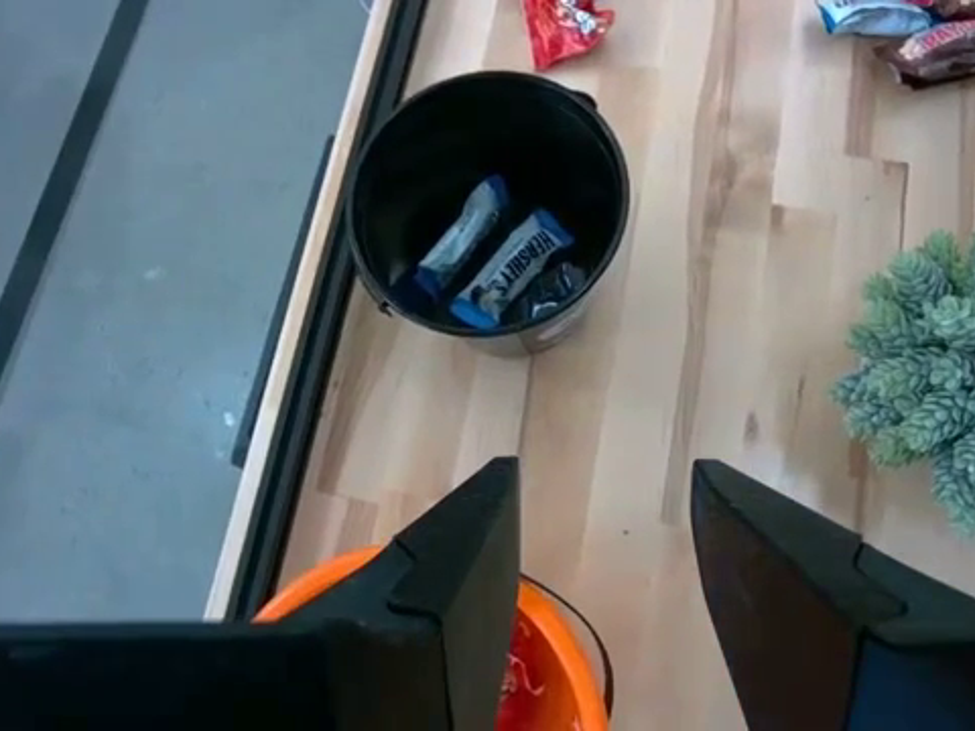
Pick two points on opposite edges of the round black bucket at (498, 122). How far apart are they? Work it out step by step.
Real span ≈ 16.2 cm
Edge pixels: (441, 331), (535, 78)
Span in the image = sqrt((535 - 441)^2 + (331 - 78)^2) = 270 px
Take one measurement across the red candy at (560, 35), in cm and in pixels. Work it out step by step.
Real span ≈ 5.3 cm
Edge pixels: (531, 35), (602, 35)
Span in the image = 602 - 531 = 71 px
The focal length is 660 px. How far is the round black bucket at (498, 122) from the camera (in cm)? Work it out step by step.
Distance = focal length * real span / span in the image = 660 * 16.2 / 270 = 39.6 cm
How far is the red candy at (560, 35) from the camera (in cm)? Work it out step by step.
Distance = focal length * real span / span in the image = 660 * 5.3 / 71 = 49.3 cm
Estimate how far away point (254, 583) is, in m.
0.402
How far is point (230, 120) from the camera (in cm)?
148.0
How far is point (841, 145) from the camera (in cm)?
45.2
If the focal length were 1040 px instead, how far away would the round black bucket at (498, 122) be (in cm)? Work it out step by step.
Distance = focal length * real span / span in the image = 1040 * 16.2 / 270 = 62.4 cm
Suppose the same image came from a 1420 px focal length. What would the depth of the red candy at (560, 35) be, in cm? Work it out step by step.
Distance = focal length * real span / span in the image = 1420 * 5.3 / 71 = 106.0 cm
